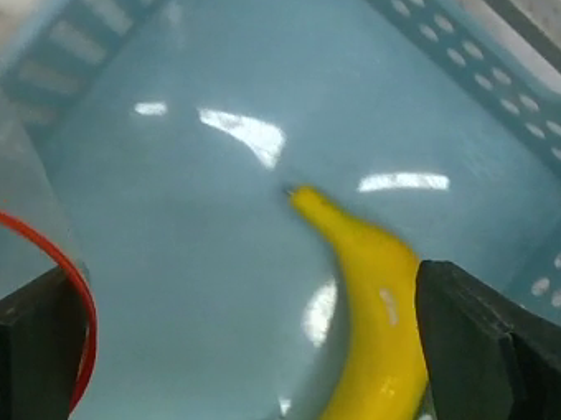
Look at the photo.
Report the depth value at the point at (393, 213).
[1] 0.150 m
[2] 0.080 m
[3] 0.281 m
3
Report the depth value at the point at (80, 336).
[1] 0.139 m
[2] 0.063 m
1
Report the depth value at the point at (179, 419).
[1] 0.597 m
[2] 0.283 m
2
